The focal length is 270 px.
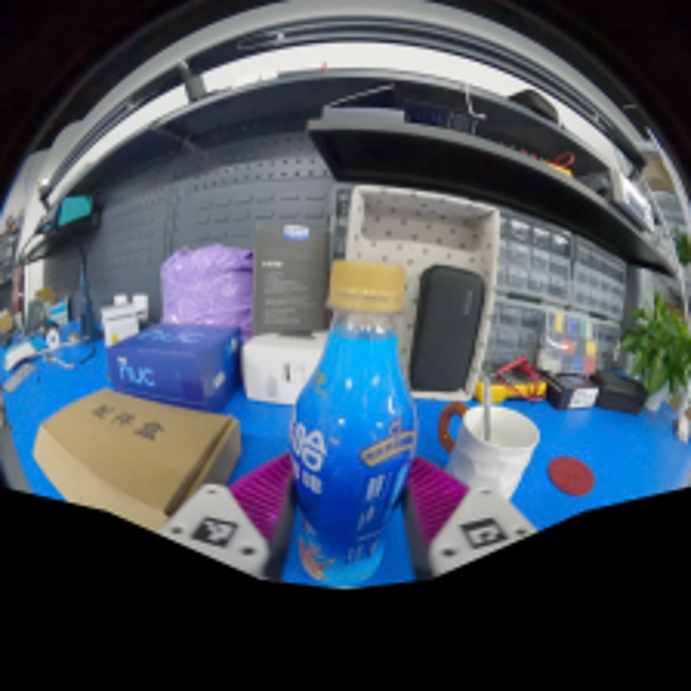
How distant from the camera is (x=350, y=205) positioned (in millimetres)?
486

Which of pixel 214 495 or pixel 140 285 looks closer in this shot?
pixel 214 495

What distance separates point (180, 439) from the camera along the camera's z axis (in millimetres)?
209

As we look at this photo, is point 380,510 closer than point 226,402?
Yes

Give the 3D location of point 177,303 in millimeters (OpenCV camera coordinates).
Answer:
(-341, -81, 459)

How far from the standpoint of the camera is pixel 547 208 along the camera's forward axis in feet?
1.57

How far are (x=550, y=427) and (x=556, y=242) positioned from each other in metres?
0.41

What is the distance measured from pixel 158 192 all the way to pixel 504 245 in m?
1.04

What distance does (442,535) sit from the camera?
0.221 ft

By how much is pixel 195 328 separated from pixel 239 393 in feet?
0.46

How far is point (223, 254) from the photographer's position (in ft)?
1.51

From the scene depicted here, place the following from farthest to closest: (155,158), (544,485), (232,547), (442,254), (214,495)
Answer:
(155,158) > (442,254) > (544,485) > (214,495) > (232,547)

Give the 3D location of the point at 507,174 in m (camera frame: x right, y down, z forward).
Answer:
(0.309, -0.327, 0.368)

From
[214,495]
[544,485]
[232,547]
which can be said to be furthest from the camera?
[544,485]

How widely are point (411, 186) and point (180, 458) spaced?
0.71m

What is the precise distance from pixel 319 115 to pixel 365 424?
2.647 ft

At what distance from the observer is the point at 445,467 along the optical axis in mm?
295

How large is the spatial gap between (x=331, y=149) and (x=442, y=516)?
538 millimetres

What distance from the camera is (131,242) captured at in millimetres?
695

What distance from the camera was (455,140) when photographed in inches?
11.67

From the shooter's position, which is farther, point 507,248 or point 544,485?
point 507,248

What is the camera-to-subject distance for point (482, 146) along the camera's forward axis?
0.29 meters

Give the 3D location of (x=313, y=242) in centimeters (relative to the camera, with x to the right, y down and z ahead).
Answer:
(-6.0, -18.0, 45.1)
